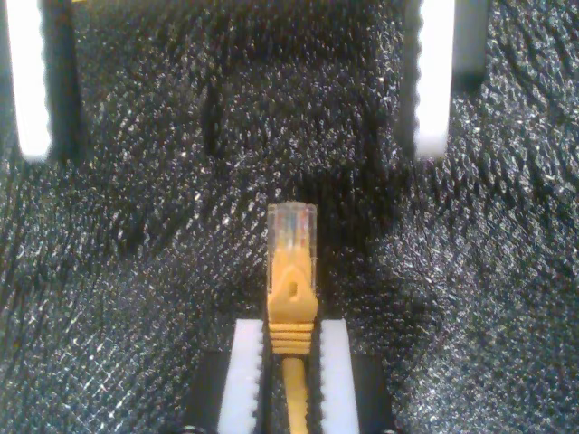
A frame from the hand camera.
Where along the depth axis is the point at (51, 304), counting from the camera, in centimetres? It's 39.0 cm away.
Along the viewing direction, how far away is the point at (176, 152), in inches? It's 15.3 in away.
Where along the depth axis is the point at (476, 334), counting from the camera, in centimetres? I'd say 34.7 cm.
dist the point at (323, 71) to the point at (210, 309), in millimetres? Straight line: 180 mm.
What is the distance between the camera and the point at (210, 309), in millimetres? Around 370 mm.
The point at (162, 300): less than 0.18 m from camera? no
